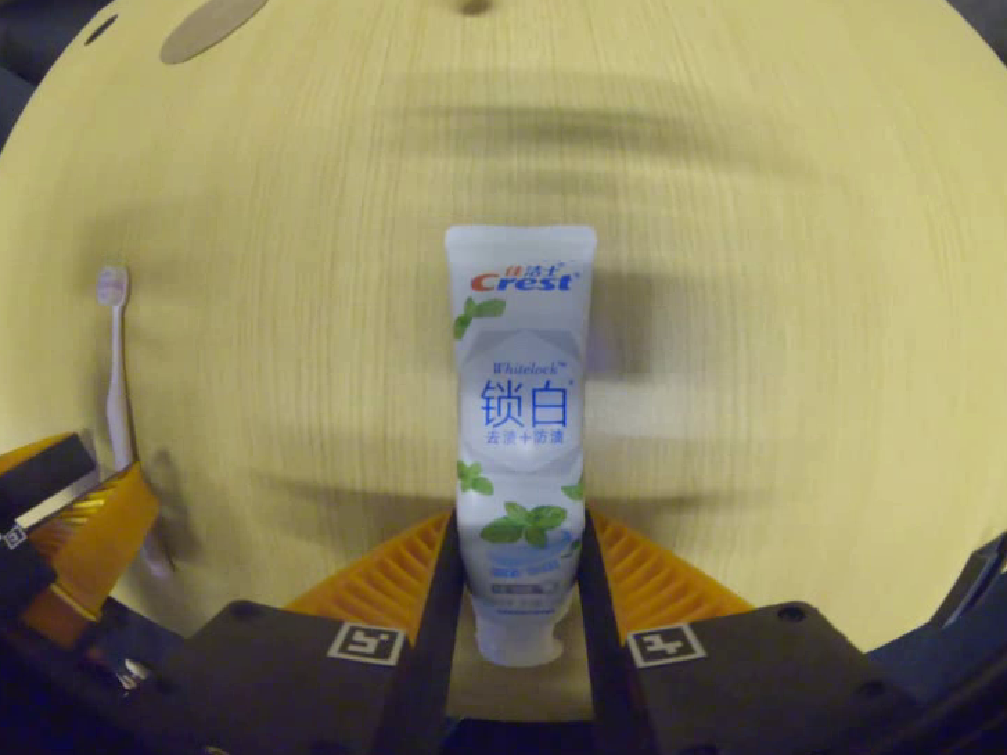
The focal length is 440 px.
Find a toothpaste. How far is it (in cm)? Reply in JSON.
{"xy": [521, 414], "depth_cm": 11.0}
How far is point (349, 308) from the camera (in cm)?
14.8
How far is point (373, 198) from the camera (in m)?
0.15
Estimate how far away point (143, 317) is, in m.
0.15
